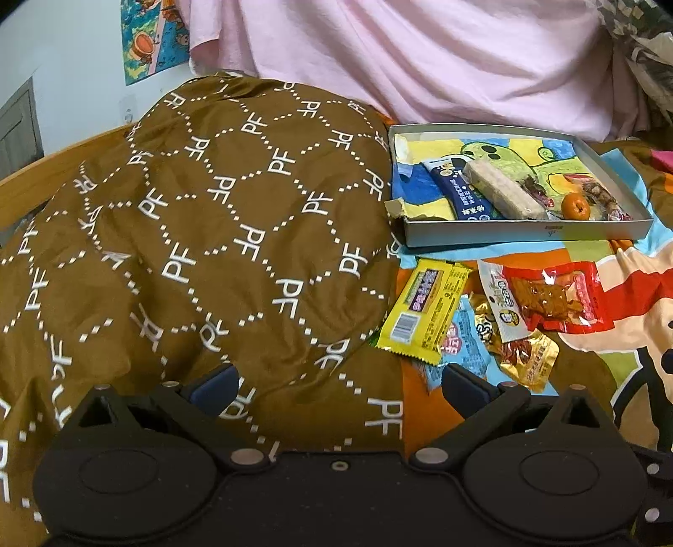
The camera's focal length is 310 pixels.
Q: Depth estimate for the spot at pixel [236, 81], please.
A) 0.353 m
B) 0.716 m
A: A
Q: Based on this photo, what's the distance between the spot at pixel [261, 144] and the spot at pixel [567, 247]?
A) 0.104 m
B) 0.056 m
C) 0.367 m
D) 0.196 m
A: C
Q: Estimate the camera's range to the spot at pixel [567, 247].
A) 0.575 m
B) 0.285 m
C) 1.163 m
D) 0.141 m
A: B
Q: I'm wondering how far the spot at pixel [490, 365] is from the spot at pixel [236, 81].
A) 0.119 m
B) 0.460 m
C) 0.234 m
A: B
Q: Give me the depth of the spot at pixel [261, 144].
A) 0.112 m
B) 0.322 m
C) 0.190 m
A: B
